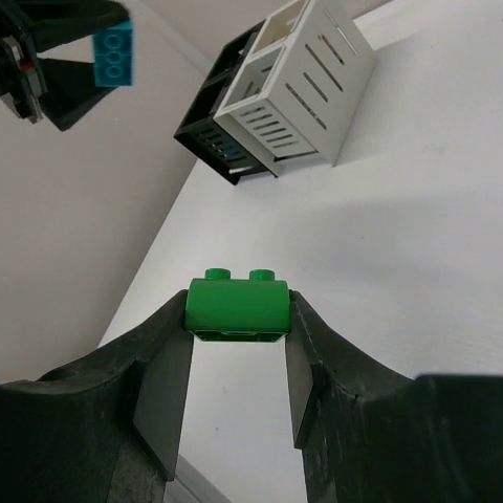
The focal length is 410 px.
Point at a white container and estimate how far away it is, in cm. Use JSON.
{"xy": [289, 104], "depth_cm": 46.8}
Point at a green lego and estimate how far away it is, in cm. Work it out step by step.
Location: (226, 309)
Endpoints: (187, 304), (290, 306)
Apparent size = sqrt((290 - 187)**2 + (306 - 304)**2) = 103 px
Physical size ~ 3.1 cm
Distance from the camera = focal length * physical size / apparent size = 410 * 3.1 / 103 = 12.3 cm
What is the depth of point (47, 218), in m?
0.738
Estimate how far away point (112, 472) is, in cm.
6.9
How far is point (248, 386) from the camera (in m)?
0.429
